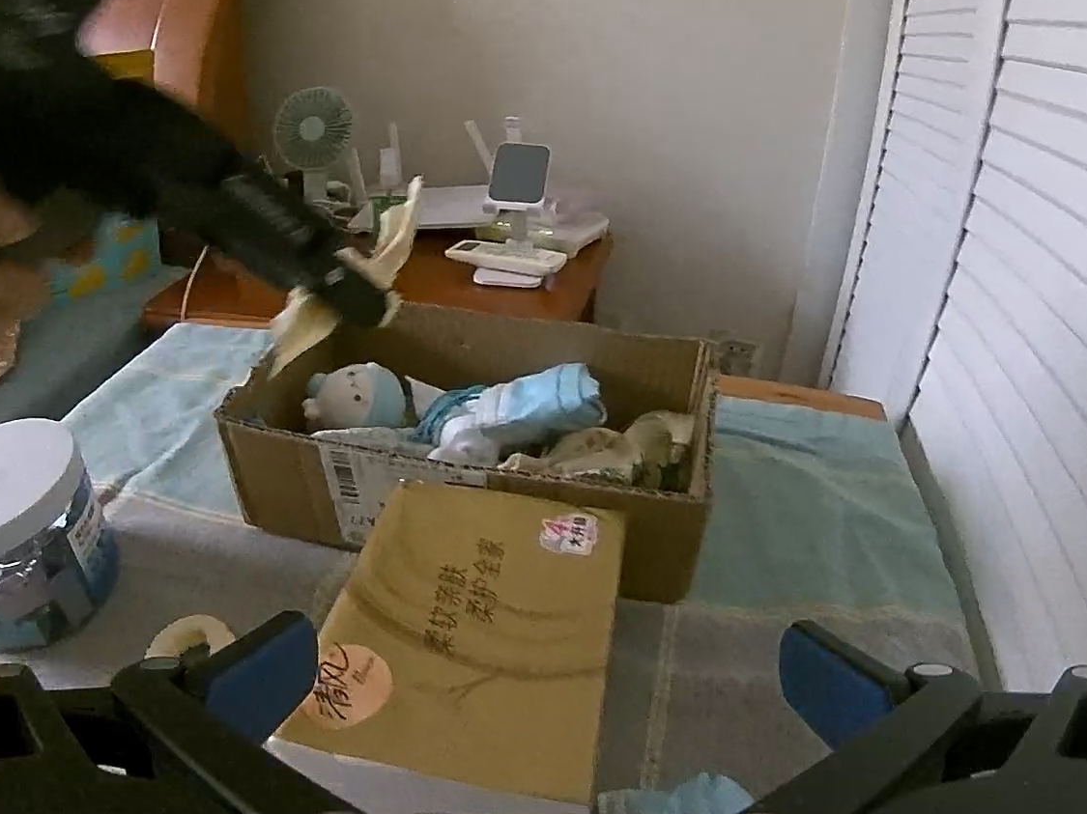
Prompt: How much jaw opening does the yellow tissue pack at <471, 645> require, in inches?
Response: Around 3.6in

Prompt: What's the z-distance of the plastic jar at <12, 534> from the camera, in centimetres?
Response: Around 23.8cm

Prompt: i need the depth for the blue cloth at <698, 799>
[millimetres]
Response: Around 204mm

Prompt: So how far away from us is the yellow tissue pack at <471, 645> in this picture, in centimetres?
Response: Around 21.9cm

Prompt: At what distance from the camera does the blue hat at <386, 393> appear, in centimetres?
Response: Around 36.8cm

